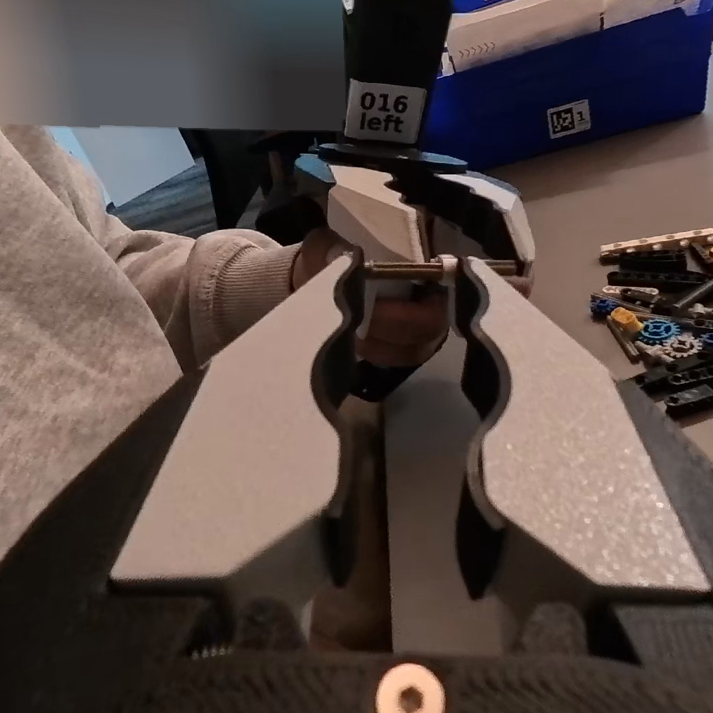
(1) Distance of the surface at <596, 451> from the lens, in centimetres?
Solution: 7.8 centimetres
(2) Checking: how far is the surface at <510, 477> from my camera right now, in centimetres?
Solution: 7.6 centimetres
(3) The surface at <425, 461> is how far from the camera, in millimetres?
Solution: 271 millimetres
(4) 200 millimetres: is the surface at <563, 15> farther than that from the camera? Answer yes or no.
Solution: Yes
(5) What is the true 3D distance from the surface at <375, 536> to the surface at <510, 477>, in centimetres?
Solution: 19.2 centimetres
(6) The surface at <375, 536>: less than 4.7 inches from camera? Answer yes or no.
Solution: No
